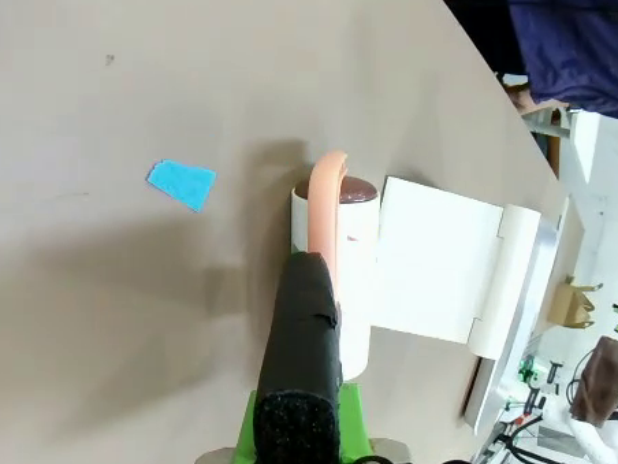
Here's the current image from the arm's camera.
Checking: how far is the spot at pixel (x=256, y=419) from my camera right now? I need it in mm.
Approx. 108 mm.
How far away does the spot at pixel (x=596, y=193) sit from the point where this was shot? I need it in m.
Approx. 3.549 m.
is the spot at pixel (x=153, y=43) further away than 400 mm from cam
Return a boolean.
False
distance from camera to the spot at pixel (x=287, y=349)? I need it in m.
Approx. 0.127 m.
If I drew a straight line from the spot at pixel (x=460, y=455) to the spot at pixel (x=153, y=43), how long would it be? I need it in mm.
Approx. 856 mm.
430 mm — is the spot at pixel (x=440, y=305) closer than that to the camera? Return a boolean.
True
